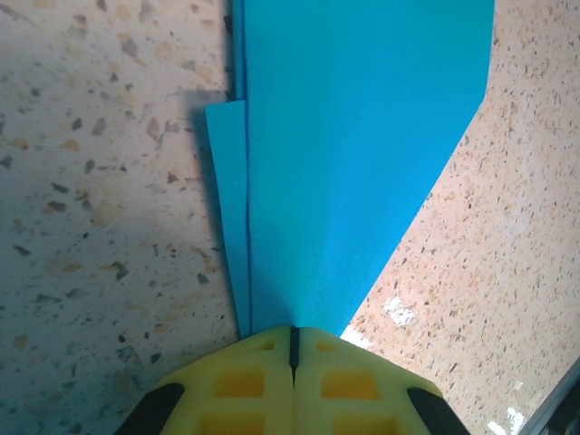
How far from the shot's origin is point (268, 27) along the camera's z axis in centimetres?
7.3

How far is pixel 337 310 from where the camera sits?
0.333 ft

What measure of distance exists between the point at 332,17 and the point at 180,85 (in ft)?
0.127

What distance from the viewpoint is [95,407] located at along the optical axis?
7.0 centimetres

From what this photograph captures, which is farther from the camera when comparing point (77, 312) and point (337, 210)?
point (337, 210)

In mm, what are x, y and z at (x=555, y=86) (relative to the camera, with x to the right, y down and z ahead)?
(119, -59, 157)

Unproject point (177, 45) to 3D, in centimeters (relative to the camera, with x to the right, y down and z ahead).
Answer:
(-2.1, -3.2, 6.6)

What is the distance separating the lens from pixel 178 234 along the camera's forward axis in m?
0.073

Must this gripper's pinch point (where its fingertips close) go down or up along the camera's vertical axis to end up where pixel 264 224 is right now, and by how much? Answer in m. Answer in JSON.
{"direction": "up", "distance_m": 0.033}

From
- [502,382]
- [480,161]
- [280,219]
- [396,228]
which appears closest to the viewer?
[280,219]

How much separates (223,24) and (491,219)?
131 mm

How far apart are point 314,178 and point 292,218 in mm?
11

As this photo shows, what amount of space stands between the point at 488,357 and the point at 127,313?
172 mm

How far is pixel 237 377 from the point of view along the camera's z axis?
0.070 meters

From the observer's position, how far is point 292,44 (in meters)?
0.076

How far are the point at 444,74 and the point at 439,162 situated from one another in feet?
0.088

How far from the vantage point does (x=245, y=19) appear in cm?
7.0

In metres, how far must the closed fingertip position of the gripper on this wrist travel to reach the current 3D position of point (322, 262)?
0.023

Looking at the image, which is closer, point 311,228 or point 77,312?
point 77,312

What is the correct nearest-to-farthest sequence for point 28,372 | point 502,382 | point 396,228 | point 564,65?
point 28,372 < point 396,228 < point 564,65 < point 502,382

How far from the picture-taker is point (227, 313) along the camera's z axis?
83 millimetres

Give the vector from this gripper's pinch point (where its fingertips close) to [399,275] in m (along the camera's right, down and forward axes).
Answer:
(0.035, -0.015, 0.025)

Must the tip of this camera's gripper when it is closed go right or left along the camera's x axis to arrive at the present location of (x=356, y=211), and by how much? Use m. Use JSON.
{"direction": "right", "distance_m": 0.017}

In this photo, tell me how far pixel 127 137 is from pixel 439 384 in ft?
0.501

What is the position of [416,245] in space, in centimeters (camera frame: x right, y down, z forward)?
(4.3, 1.0, 12.0)

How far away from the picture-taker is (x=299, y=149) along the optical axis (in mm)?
83

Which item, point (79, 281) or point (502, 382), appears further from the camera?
point (502, 382)
